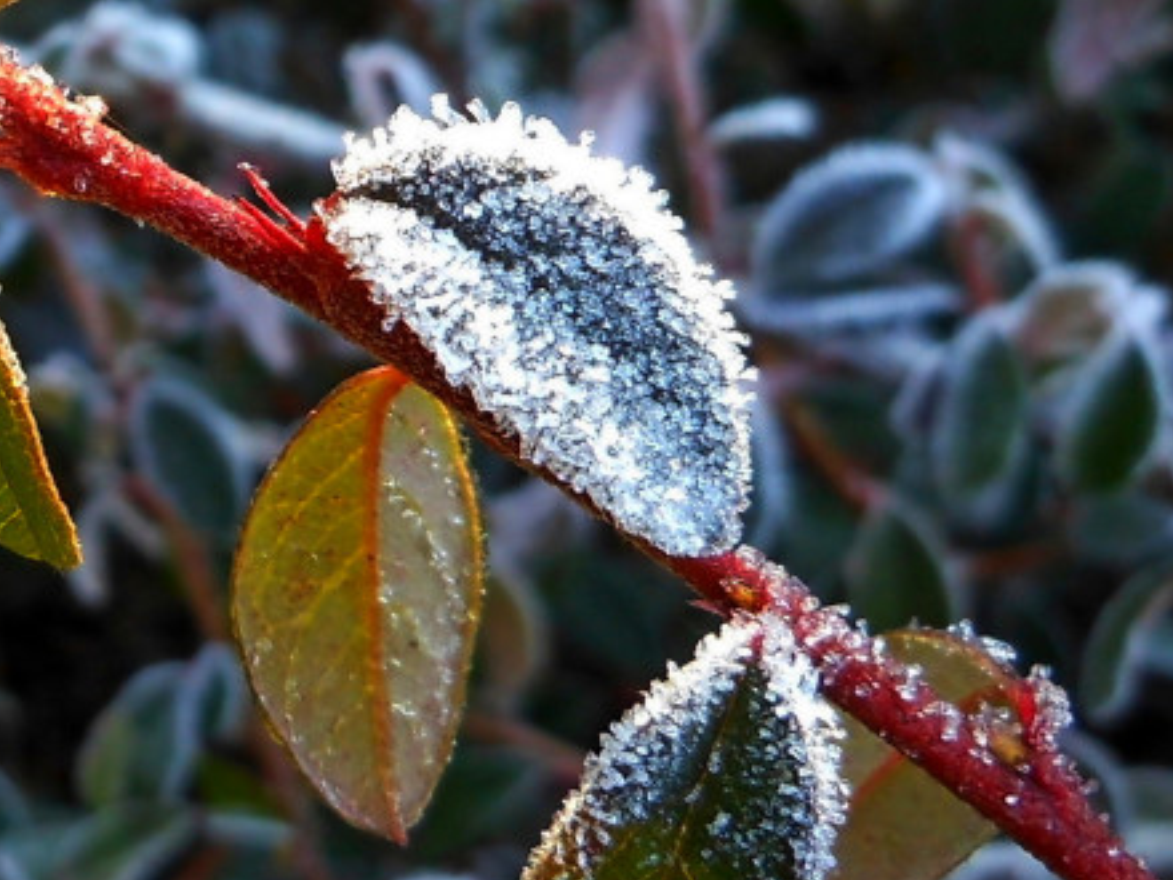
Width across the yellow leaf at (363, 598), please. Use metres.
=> 0.01 metres
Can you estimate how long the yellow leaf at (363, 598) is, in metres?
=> 0.02 metres
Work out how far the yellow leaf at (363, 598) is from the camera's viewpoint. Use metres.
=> 0.12 metres
